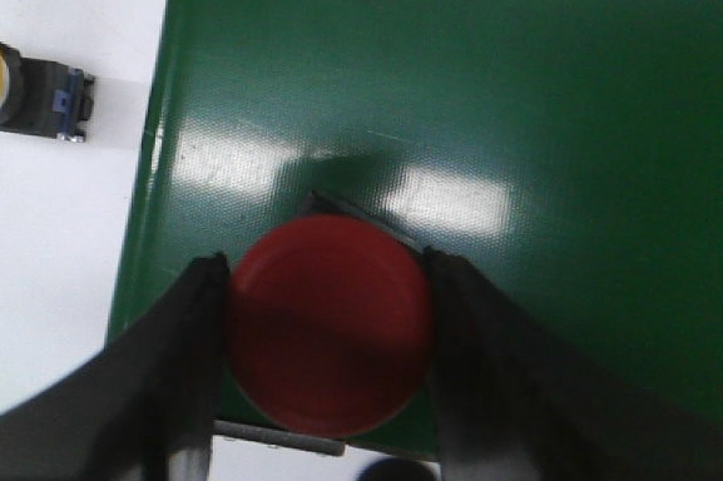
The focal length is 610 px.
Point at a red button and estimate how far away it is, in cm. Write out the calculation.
Pixel: (331, 317)
Edges: (329, 216), (329, 436)
Span in pixels = 436 - 216 = 220 px
Actual span ~ 3.9 cm
Depth = focal length * actual span / span in pixels = 610 * 3.9 / 220 = 10.8 cm
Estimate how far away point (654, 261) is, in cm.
18.3
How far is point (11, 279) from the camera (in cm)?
26.1
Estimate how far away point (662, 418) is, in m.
0.07
